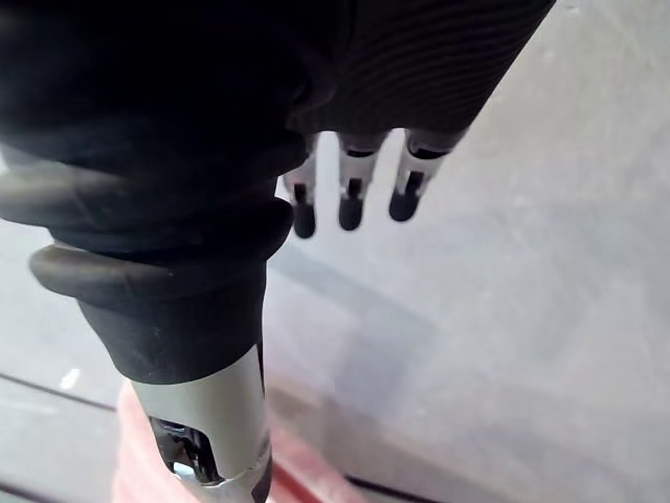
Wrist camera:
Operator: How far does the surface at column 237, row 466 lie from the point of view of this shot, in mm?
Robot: 85
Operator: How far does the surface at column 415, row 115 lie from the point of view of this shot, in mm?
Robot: 78
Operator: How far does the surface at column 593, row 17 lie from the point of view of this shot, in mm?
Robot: 182
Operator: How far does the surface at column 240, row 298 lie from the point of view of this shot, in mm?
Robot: 64
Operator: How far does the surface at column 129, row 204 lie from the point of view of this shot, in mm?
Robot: 46
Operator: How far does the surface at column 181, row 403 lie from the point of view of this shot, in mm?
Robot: 69
